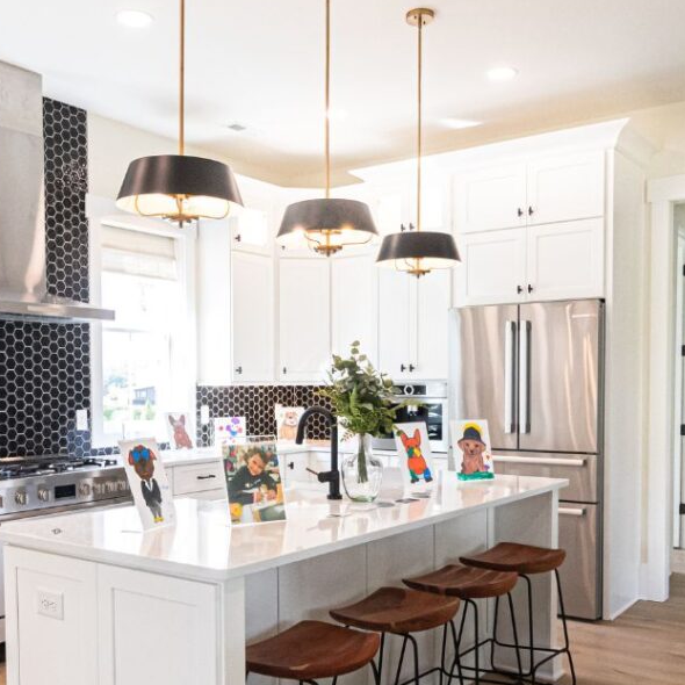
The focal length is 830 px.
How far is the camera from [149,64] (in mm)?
4429

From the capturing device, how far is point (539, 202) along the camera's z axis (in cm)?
491

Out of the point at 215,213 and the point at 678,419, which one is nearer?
the point at 215,213

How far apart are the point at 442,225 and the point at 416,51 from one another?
1.20 metres

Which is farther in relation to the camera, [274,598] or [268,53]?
[268,53]

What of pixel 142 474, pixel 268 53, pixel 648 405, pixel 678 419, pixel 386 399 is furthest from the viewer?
pixel 678 419

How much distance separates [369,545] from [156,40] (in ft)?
8.70

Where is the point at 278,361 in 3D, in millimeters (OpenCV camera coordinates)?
(-461, 145, 5951)

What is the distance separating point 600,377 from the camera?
4.63 meters

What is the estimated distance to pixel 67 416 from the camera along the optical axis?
4848 millimetres

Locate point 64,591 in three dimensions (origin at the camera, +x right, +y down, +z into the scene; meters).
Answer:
(-0.77, 0.69, 2.23)

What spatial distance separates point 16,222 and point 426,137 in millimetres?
2728

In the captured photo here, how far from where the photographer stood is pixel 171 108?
200 inches

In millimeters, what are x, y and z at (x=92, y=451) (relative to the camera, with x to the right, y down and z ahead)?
(-1526, 663, 4999)

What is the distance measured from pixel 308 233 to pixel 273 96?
6.94ft

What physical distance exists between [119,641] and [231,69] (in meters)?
3.30

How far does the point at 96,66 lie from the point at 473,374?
2662 mm

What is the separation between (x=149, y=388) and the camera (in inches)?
215

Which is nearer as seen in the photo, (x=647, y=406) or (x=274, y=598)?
(x=274, y=598)

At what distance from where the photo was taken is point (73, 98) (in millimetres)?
4884

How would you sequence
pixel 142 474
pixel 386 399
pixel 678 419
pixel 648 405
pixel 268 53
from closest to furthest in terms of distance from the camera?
1. pixel 142 474
2. pixel 386 399
3. pixel 268 53
4. pixel 648 405
5. pixel 678 419

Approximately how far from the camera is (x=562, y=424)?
4.68 m

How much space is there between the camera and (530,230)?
4.93m
